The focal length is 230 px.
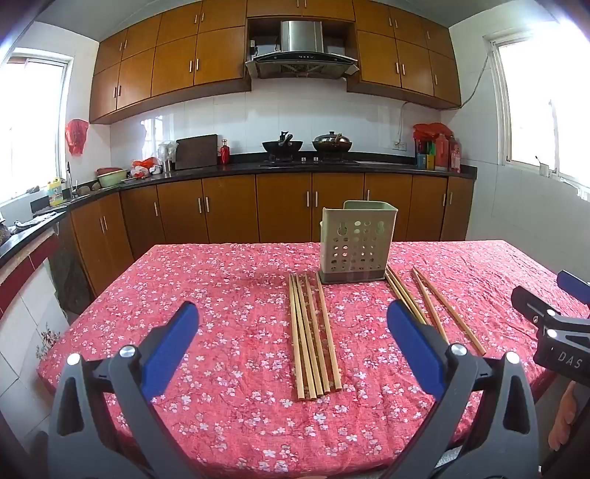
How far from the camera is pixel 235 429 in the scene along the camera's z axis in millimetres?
164

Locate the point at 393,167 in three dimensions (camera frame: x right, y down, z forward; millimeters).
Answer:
(787, -581, 1610)

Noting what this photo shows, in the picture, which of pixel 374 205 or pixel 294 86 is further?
pixel 294 86

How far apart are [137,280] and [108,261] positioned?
1.39 meters

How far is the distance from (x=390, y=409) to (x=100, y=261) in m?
1.83

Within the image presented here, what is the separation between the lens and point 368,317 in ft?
1.09

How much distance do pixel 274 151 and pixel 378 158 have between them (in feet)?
3.57

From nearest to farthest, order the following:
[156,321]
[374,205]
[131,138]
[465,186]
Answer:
[156,321]
[374,205]
[465,186]
[131,138]

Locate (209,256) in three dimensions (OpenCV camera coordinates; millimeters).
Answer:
(-213, 39, 540)

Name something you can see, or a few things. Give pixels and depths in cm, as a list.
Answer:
- red floral tablecloth (221,280): 43.8 cm
- pale green perforated utensil holder (356,243): 39.8 cm

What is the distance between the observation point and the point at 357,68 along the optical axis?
4.637ft

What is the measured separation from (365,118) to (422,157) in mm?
683

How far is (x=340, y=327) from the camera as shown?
1.033 ft

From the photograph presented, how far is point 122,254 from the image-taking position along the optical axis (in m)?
1.49

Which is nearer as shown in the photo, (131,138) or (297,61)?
(297,61)

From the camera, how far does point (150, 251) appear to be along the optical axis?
0.56m

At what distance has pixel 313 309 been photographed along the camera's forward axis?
1.149 feet

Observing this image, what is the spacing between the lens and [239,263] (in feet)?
1.66
